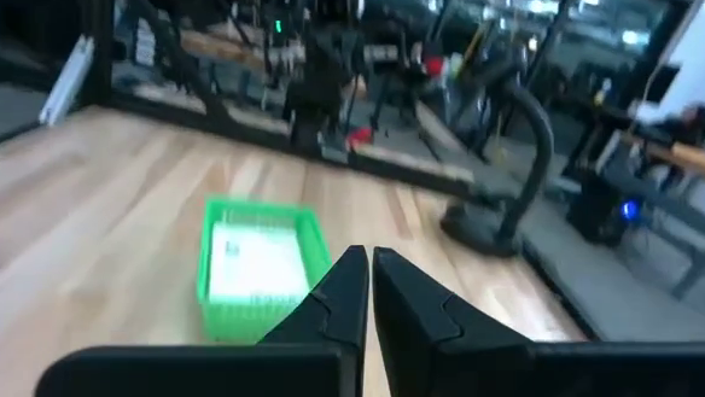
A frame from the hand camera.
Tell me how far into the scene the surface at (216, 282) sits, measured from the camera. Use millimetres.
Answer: 309 mm.
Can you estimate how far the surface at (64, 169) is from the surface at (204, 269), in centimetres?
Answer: 29 cm.
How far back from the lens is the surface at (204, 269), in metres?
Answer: 0.31 m.
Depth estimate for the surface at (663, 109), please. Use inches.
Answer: 144 in.
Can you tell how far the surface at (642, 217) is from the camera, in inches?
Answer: 125 in.
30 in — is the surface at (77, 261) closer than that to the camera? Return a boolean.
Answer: True
